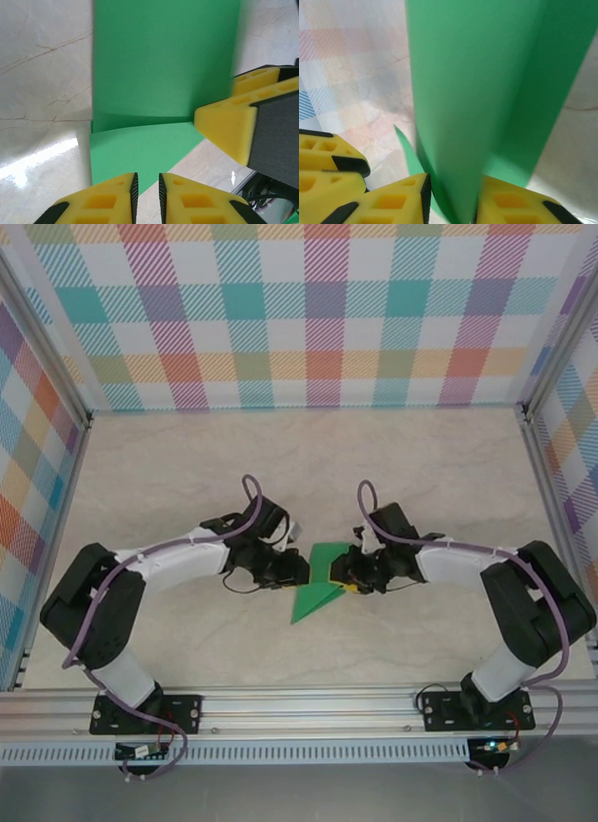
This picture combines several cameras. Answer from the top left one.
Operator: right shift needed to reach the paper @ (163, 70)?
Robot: yes
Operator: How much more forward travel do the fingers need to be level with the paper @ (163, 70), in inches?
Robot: 2.4
